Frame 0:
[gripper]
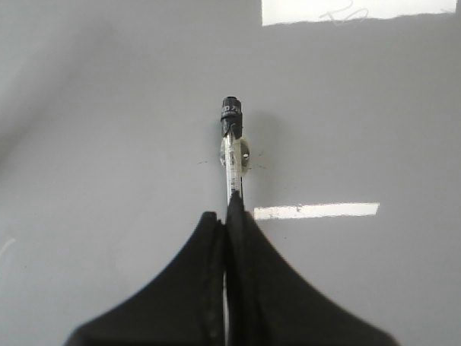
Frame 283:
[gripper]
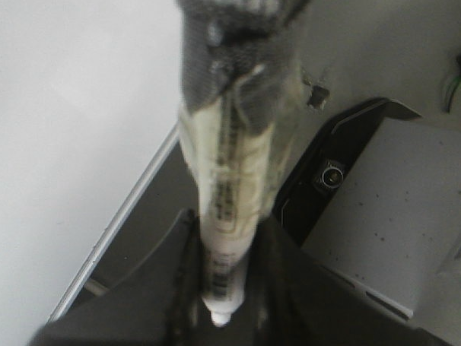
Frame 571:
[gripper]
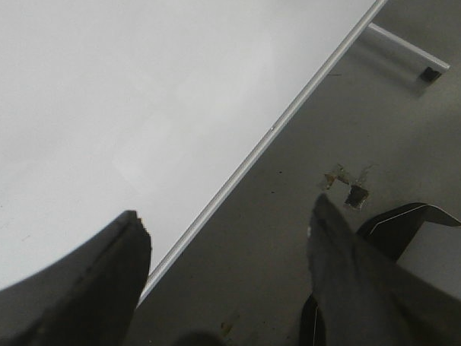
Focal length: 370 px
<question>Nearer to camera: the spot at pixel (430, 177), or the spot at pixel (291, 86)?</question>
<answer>the spot at pixel (291, 86)</answer>
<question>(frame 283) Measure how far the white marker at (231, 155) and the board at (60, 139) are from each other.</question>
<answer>276 mm</answer>
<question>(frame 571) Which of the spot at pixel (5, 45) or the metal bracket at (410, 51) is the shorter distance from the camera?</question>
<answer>the spot at pixel (5, 45)</answer>
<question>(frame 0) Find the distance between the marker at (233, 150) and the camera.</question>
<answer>355 mm</answer>
